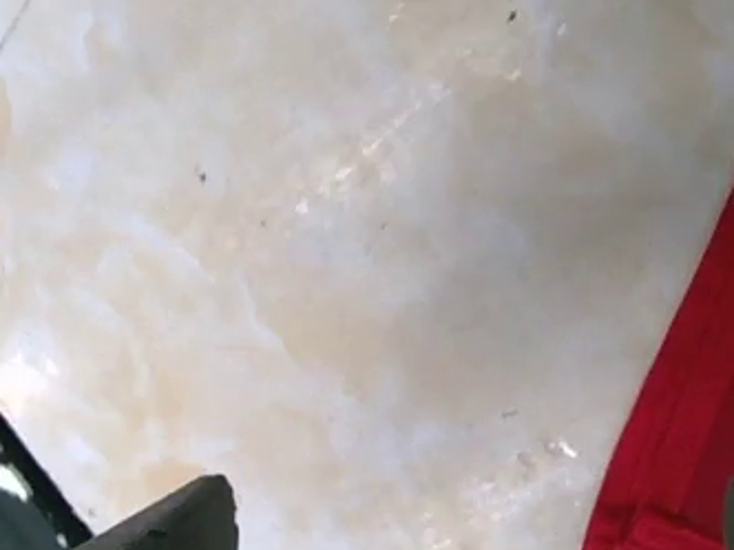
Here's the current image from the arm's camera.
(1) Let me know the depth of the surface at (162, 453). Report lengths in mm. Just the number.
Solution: 233
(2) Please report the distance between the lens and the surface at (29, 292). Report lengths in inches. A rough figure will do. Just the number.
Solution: 9
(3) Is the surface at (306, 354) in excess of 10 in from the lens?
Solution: no
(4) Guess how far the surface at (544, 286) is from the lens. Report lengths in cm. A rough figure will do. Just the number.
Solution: 20
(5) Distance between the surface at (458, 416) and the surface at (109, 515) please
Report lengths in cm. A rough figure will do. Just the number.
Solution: 9
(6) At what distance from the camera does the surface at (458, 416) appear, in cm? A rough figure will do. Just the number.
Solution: 21
